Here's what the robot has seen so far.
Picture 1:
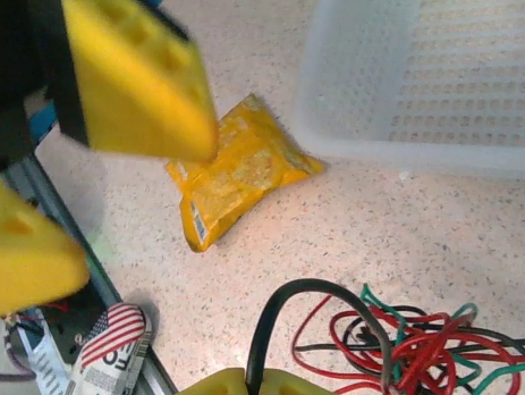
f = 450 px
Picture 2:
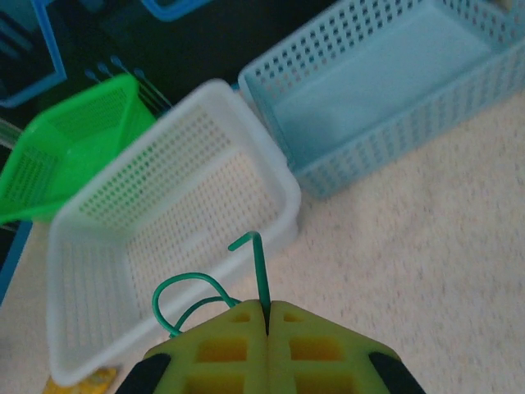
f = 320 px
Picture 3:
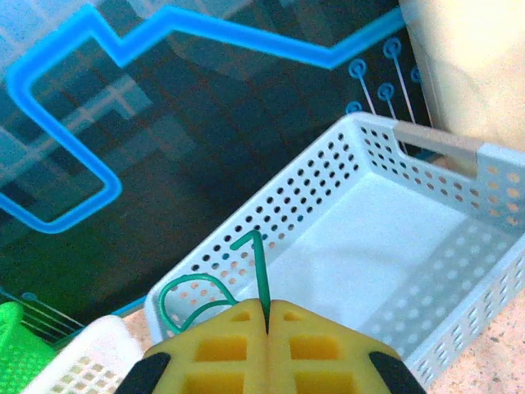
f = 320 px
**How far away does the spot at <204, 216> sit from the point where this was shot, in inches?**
Along the camera's viewing axis, the spot at <204, 216> is 16.2in out.

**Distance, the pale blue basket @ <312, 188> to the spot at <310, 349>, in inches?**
The vector from the pale blue basket @ <312, 188> to the spot at <310, 349> has a length of 11.8in.

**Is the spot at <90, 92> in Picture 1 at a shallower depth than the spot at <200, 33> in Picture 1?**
Yes

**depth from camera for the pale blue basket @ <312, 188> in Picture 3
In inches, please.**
The photo places the pale blue basket @ <312, 188> in Picture 3 at a depth of 14.4in.

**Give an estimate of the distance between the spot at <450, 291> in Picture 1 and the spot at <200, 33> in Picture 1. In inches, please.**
The vector from the spot at <450, 291> in Picture 1 to the spot at <200, 33> in Picture 1 has a length of 17.2in.

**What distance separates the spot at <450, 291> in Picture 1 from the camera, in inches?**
The spot at <450, 291> in Picture 1 lies at roughly 13.1in from the camera.

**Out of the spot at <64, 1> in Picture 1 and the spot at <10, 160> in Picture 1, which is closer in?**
Between the spot at <64, 1> in Picture 1 and the spot at <10, 160> in Picture 1, the one that comes first in depth is the spot at <64, 1> in Picture 1.

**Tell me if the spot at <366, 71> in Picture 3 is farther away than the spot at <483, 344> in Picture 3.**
Yes

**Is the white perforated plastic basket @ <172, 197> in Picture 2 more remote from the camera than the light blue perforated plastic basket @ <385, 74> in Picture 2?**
Yes

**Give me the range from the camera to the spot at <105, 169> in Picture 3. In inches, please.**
The camera is separated from the spot at <105, 169> in Picture 3 by 13.8in.

